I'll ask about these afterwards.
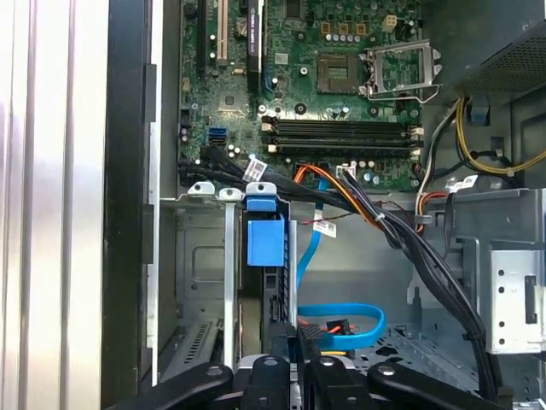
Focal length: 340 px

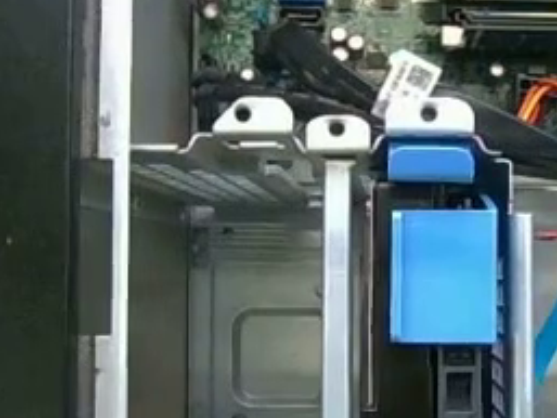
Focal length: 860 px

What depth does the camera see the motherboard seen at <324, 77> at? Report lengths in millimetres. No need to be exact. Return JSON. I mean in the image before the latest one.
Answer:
{"answer_mm": 342}
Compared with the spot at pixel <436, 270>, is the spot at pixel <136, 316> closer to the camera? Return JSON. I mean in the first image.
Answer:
{"answer": true}
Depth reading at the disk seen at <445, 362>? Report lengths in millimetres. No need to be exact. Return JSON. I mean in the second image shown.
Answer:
{"answer_mm": 168}
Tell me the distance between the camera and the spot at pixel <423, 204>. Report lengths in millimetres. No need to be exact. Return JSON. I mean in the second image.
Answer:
{"answer_mm": 169}
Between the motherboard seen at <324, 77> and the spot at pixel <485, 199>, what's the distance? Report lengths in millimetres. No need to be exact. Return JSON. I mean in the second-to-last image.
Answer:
{"answer_mm": 190}
